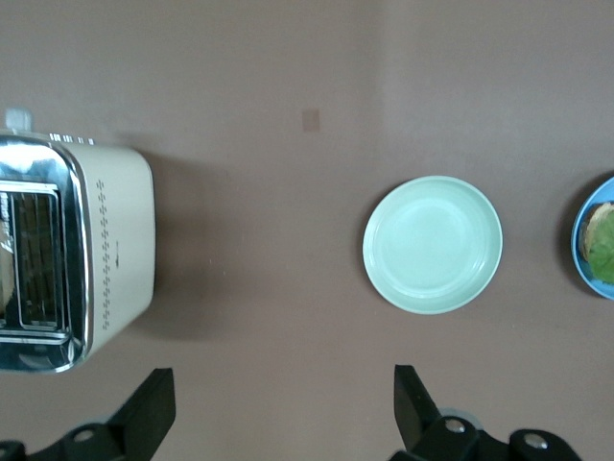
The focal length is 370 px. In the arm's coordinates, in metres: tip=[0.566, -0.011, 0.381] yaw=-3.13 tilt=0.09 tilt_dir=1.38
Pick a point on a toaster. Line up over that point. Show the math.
Toaster: at (116, 240)
Going straight down, the gripper lands at: (308, 230)
Gap right in the picture ≈ -0.215 m
Gap up in the picture ≈ 0.012 m, after correcting for the viewing angle (in raw pixels, the point is below the landing spot)
Picture right, in the arm's axes = (cos(yaw), sin(yaw)) = (cos(-3.13), sin(-3.13)) = (-1.000, -0.012)
Picture up, in the arm's axes = (-sin(yaw), cos(yaw)) = (0.012, -1.000)
Move = gap right × picture right + gap up × picture up = -0.215 × (-1.000, -0.012) + 0.012 × (0.012, -1.000) = (0.215, -0.009) m
New position = tip + move = (0.566, -0.011) + (0.215, -0.009) = (0.781, -0.020) m
Length of the move = √(0.215² + (-0.009)²) = 0.215 m
Lined up before moving (within 0.02 m)? 0.215 ≥ 0.02, so no
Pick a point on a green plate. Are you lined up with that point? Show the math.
Green plate: at (432, 244)
Going straight down, the gripper lands at: (308, 230)
Gap right in the picture ≈ 0.181 m
Gap up in the picture ≈ -0.023 m
Picture right, in the arm's axes = (cos(yaw), sin(yaw)) = (cos(-3.13), sin(-3.13)) = (-1.000, -0.012)
Picture up, in the arm's axes = (-sin(yaw), cos(yaw)) = (0.012, -1.000)
Move = gap right × picture right + gap up × picture up = 0.181 × (-1.000, -0.012) + (-0.023) × (0.012, -1.000) = (-0.181, 0.021) m
New position = tip + move = (0.566, -0.011) + (-0.181, 0.021) = (0.385, 0.010) m
Length of the move = √((-0.181)² + 0.021²) = 0.182 m
Lined up (within 0.02 m)? 0.182 ≥ 0.02, so no
